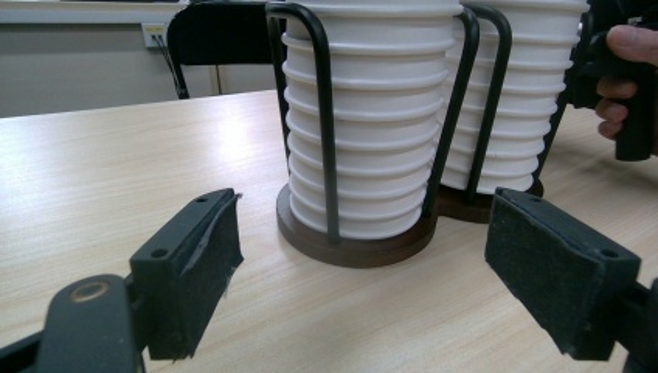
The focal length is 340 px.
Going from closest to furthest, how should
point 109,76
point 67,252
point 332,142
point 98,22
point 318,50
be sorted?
1. point 318,50
2. point 332,142
3. point 67,252
4. point 98,22
5. point 109,76

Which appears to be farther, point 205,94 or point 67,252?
point 205,94

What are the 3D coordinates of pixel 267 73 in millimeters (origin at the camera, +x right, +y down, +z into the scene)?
(-278, -509, 1515)

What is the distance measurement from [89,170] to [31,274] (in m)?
0.129

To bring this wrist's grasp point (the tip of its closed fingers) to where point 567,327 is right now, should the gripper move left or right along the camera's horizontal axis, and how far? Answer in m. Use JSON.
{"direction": "right", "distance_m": 0.040}

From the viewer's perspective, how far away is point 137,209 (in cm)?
23.6

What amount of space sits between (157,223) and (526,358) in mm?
220

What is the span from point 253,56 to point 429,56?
92.3 cm

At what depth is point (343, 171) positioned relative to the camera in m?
0.171

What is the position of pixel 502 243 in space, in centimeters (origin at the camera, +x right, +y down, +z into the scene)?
(4.7, 1.5, 9.2)

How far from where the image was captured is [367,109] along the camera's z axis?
0.154 m

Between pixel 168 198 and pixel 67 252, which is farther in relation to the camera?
pixel 168 198

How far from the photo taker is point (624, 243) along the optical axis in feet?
0.705

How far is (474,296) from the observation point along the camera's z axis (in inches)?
6.88

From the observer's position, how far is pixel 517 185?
228 millimetres

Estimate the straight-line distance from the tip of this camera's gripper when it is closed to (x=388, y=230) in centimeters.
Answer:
8.5

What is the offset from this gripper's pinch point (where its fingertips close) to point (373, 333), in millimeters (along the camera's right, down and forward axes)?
(10, 60, 40)

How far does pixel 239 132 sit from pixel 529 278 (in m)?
0.331

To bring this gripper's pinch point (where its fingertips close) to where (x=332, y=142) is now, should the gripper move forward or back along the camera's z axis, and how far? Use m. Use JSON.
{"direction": "forward", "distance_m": 0.047}

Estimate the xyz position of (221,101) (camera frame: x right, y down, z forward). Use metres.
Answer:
(-0.151, -0.119, 0.469)

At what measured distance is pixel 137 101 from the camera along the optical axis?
134.9 cm

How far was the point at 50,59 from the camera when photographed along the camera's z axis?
1.169m

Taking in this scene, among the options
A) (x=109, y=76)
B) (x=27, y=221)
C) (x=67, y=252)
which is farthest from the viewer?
(x=109, y=76)

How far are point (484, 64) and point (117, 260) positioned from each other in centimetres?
23.9

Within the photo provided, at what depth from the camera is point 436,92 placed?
0.166 meters

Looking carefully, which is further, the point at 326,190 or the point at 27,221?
the point at 27,221

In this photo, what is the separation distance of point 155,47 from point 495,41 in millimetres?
1415
